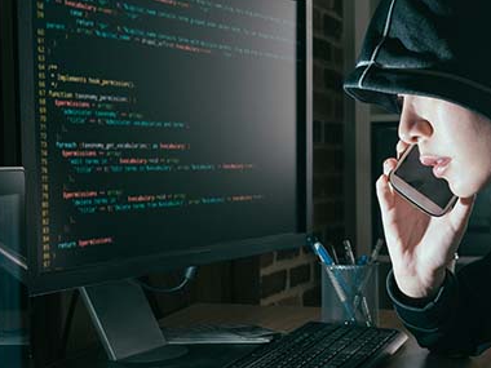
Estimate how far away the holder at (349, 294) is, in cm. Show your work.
Edges: (350, 264), (350, 323)
Physical size ≈ 8.5 cm
Size in pixels = 323 − 264 = 59 px
Focal length ≈ 970 px
Depth = focal length × physical size / size in pixels = 970 × 8.5 / 59 = 139.7 cm
